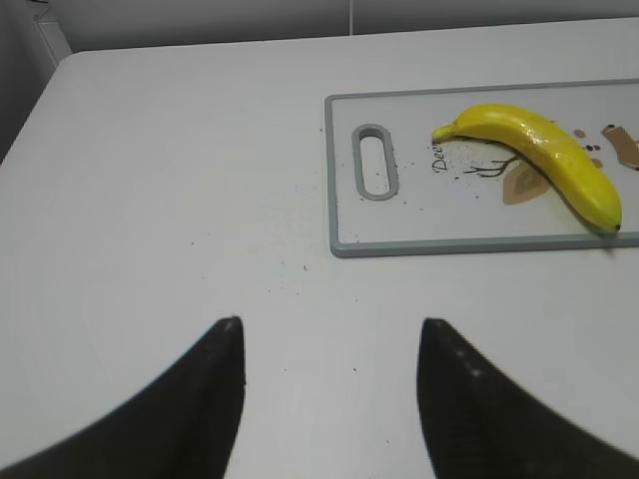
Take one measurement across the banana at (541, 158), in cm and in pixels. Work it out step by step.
Real size ≈ 16.4 cm
Opposite edges: (460, 114), (620, 201)
Apparent size = sqrt((620 - 460)^2 + (201 - 114)^2) = 182 px
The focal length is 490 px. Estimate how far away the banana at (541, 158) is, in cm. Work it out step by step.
Depth = focal length * real size / apparent size = 490 * 16.4 / 182 = 44.2 cm
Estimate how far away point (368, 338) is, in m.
0.367
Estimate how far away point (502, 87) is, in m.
0.551
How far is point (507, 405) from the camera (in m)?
0.080
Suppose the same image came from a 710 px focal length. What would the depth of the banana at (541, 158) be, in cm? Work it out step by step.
Depth = focal length * real size / apparent size = 710 * 16.4 / 182 = 64.0 cm
